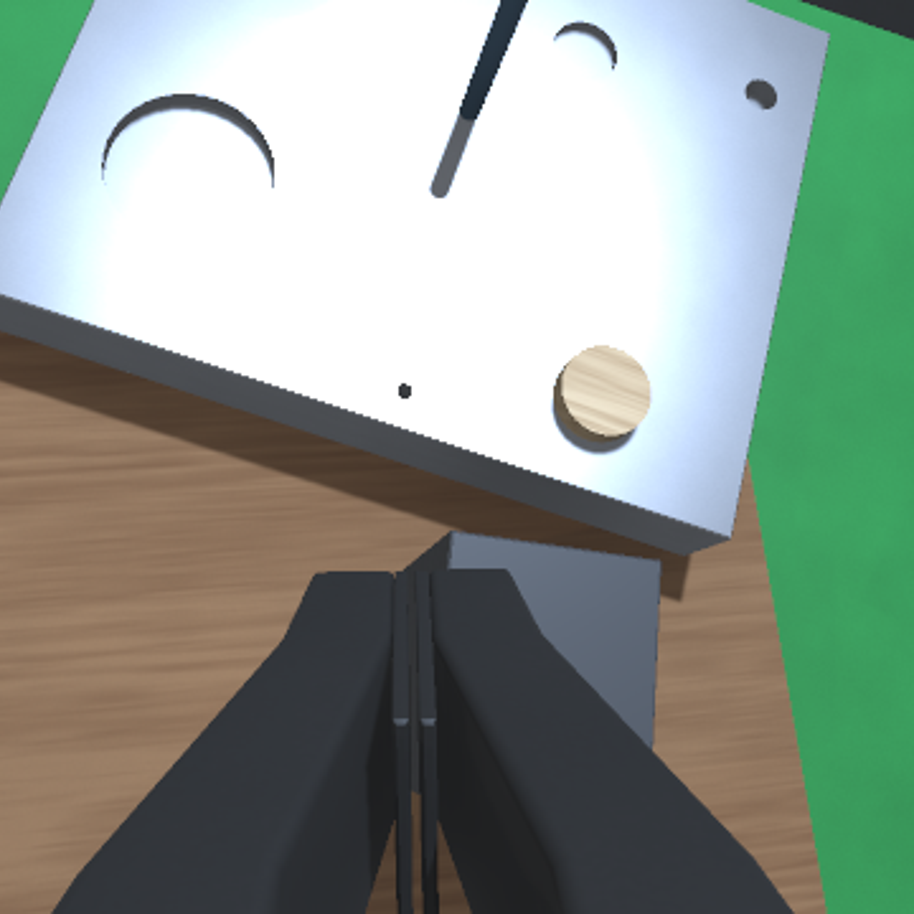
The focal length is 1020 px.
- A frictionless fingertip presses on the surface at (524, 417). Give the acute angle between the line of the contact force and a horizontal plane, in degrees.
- Approximately 90°.
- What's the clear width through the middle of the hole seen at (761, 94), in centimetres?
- Approximately 1.0 centimetres.
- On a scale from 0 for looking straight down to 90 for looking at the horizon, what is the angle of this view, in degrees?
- Approximately 19°.
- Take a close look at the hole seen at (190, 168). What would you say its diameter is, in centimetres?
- Approximately 4.3 centimetres.
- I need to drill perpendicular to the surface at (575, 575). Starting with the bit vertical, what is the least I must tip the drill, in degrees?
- Approximately 0°.
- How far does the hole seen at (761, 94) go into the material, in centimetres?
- Approximately 0.7 centimetres.
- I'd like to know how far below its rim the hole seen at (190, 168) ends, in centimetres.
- Approximately 0.5 centimetres.
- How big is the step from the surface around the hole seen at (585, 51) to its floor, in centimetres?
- Approximately 0.4 centimetres.
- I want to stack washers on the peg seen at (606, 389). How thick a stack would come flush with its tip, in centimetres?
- Approximately 0.7 centimetres.
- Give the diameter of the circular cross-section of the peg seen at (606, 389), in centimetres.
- Approximately 2.4 centimetres.
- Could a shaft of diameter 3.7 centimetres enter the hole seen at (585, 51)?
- No.
